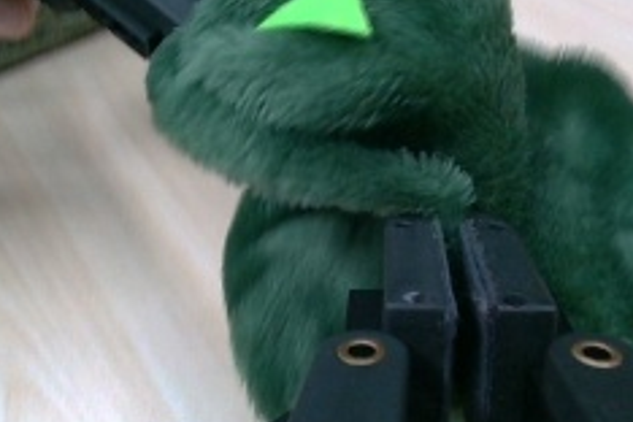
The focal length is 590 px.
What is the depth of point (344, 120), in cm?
9.8
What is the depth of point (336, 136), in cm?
10.0
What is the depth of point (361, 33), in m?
0.098
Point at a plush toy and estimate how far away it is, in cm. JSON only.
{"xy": [350, 85], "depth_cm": 9.7}
